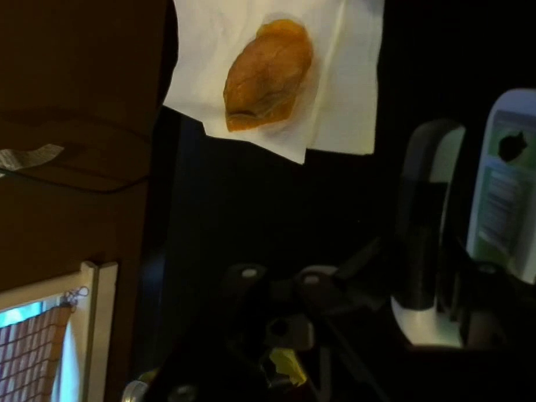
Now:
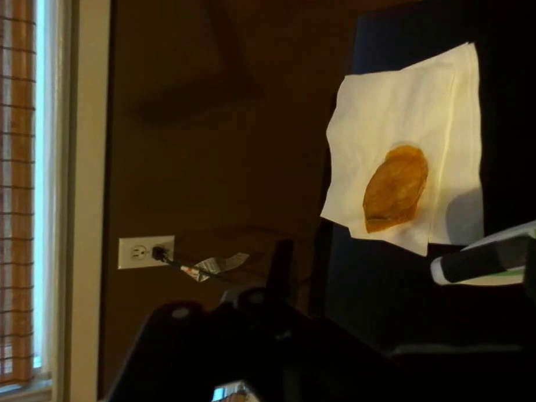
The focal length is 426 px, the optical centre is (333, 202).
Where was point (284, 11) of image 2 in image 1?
out of view
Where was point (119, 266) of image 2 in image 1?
out of view
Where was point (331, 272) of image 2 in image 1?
[179, 177]
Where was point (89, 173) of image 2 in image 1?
out of view
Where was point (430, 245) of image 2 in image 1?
[308, 151]
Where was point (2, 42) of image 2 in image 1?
out of view
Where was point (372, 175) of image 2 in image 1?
[237, 55]
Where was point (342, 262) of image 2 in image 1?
[194, 166]
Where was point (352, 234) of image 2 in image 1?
[207, 132]
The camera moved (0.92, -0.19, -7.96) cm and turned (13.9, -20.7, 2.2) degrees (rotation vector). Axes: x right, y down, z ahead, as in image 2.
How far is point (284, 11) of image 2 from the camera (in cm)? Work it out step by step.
Same point in image 1: out of view, so can't triangulate
Depth by eye ≈ 101.7 cm
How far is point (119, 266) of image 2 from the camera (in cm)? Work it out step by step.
Same point in image 1: out of view, so can't triangulate
Depth by eye ≈ 93.4 cm
